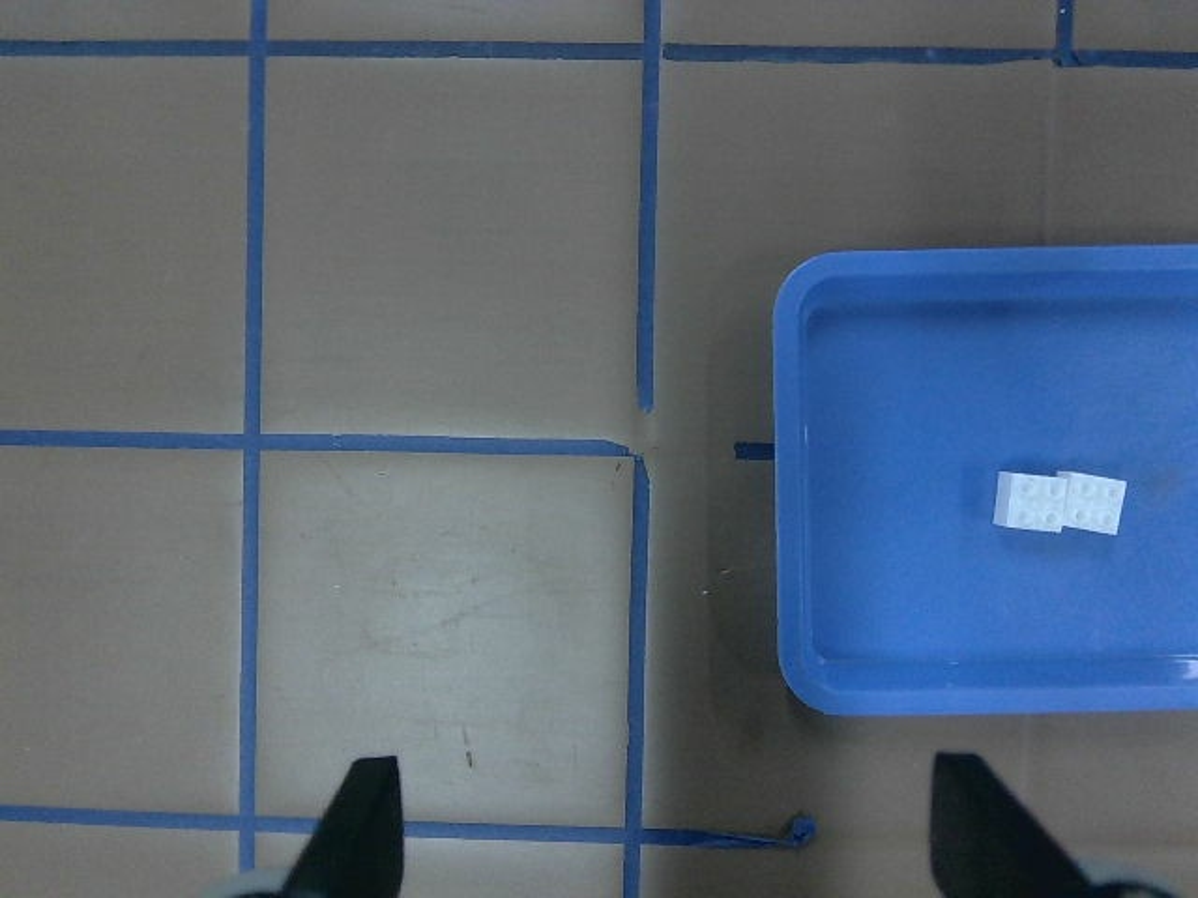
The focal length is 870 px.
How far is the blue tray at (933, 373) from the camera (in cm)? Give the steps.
Physical size ≈ 26.5 cm
Edges: (986, 251), (986, 711)
Apparent size = 711 − 251 = 460 px
Distance = focal length × physical size / apparent size = 870 × 26.5 / 460 = 50.1 cm
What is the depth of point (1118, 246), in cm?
49.0
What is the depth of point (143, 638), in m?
0.547
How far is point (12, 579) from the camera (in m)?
0.548
